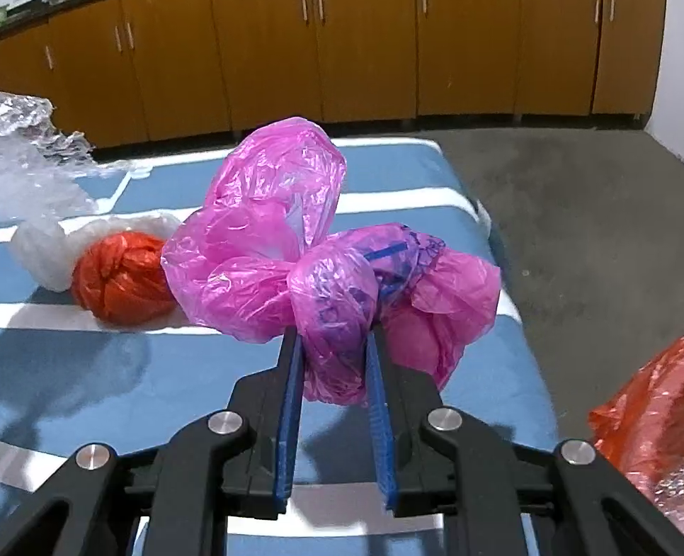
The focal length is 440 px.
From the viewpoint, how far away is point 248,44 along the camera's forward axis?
4.737 feet

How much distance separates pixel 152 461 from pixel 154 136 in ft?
6.186

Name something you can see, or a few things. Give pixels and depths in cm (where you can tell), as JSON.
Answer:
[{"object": "knotted red bag", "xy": [120, 279], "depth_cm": 26.8}, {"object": "small clear bag", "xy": [42, 251]}, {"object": "pink plastic bag", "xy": [280, 251], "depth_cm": 13.7}]

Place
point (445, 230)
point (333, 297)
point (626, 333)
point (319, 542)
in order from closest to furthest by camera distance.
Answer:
point (333, 297)
point (319, 542)
point (445, 230)
point (626, 333)

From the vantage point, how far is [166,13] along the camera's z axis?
4.387 feet

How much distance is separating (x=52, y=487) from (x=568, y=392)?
35.06 inches

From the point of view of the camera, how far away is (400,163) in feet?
1.430

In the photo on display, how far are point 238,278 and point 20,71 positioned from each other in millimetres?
2113

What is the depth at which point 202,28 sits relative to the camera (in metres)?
1.389

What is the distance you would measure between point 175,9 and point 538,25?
1.404 meters

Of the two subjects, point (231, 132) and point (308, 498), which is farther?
point (231, 132)

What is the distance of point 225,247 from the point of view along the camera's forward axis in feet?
0.439

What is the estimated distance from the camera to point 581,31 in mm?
1365

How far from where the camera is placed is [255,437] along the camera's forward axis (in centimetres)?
8.2

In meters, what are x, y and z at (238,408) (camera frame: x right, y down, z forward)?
(-0.022, 0.028, 0.090)

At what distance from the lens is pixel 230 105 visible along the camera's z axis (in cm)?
160.7

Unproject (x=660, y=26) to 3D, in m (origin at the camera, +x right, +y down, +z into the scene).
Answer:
(1.409, -1.044, 1.292)

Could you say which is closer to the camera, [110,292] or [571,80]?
[110,292]
